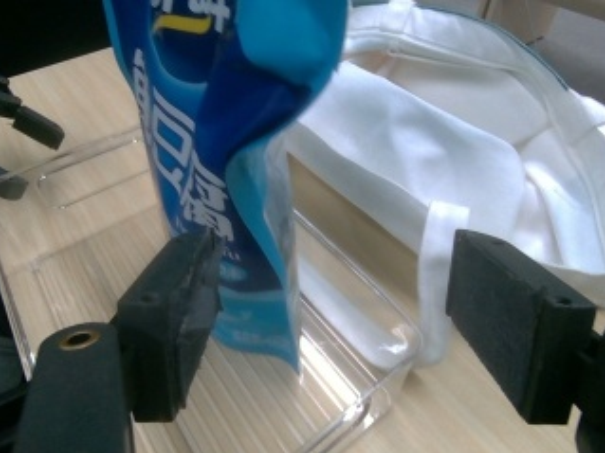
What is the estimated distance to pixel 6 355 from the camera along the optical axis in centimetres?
34.8

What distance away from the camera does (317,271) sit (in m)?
0.314

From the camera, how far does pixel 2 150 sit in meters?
0.416

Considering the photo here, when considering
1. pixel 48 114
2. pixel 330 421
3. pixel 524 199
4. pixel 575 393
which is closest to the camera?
pixel 575 393

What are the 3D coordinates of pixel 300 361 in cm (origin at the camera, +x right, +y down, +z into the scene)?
(-0.1, 8.2, 25.0)

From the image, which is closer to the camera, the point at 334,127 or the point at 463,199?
the point at 463,199

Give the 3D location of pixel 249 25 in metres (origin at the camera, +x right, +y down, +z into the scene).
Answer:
(-0.014, -0.054, 0.110)

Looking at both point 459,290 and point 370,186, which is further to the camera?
point 370,186

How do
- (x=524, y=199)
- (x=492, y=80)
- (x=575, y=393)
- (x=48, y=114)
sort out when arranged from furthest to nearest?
(x=48, y=114) → (x=492, y=80) → (x=524, y=199) → (x=575, y=393)

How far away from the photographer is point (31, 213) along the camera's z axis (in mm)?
358

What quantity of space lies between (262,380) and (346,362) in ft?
0.177

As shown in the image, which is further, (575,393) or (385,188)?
(385,188)

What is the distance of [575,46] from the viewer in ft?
6.415

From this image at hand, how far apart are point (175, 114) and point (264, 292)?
0.090m

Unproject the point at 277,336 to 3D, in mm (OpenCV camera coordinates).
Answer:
(-14, 62, 234)

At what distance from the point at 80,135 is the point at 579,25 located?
8.271ft

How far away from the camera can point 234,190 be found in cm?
13.5

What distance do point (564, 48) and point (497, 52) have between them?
2089 millimetres

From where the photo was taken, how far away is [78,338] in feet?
0.216

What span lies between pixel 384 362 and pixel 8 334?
33.0 centimetres

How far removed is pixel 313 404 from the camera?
0.248 m

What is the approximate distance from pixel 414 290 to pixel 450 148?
104mm

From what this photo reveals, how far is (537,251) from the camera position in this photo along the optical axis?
28.3 cm
